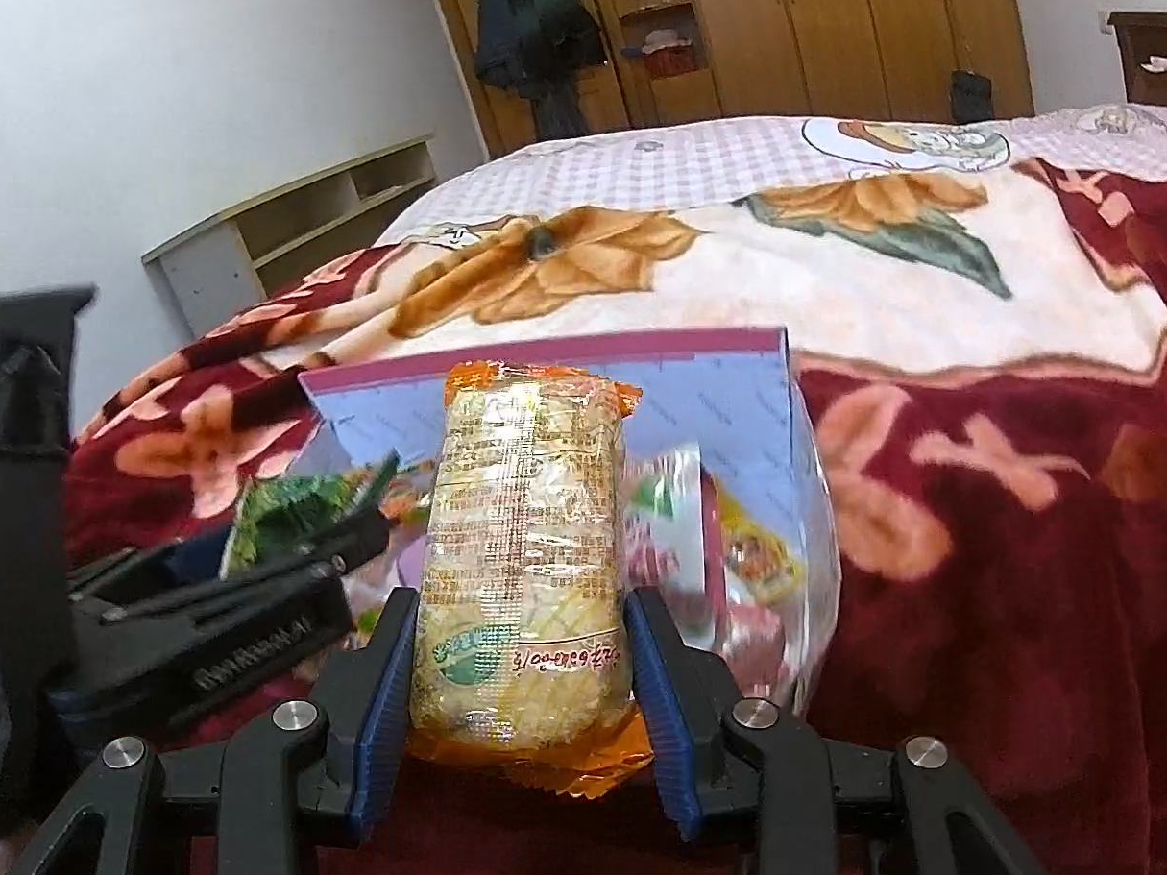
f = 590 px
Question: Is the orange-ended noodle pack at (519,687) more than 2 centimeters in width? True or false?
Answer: true

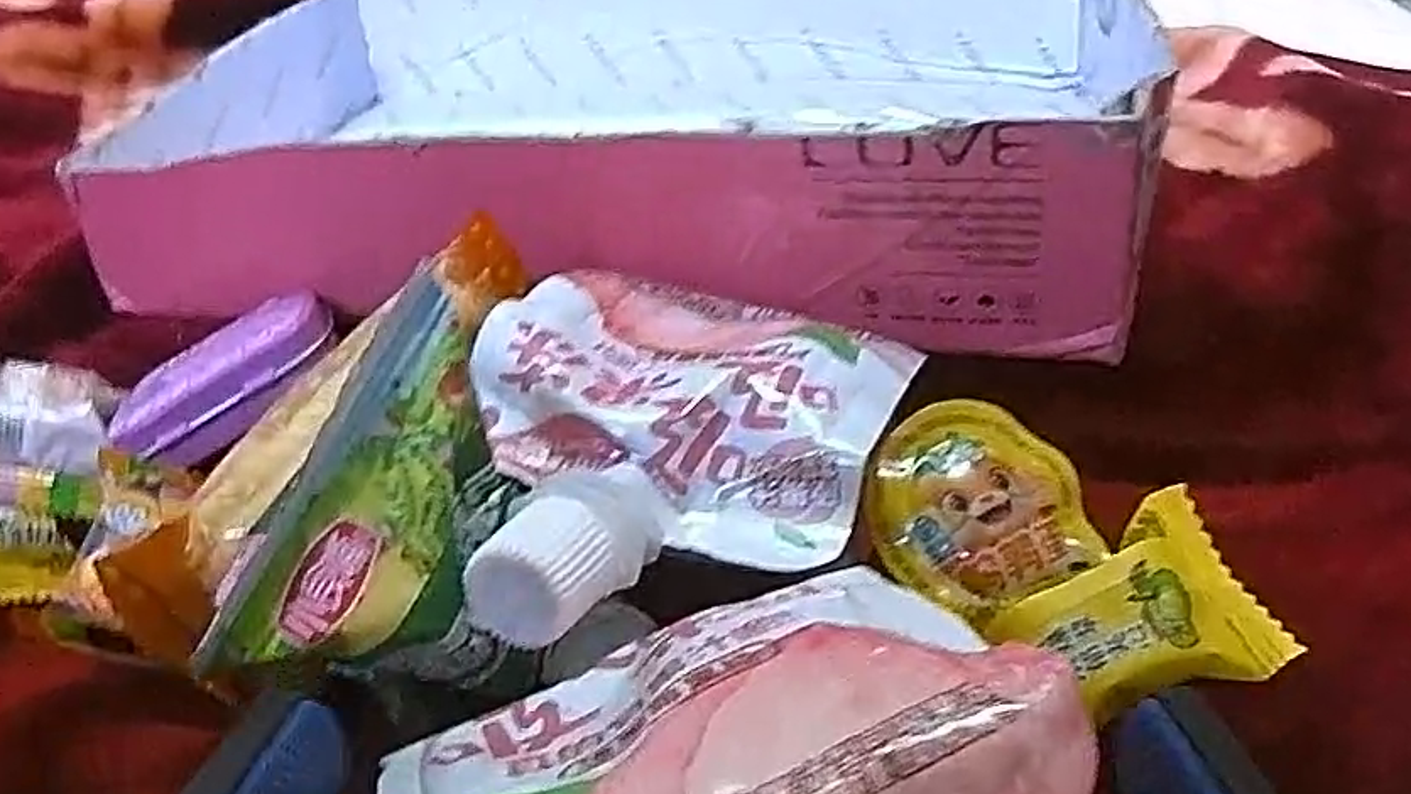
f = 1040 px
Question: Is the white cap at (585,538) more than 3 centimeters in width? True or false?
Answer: false

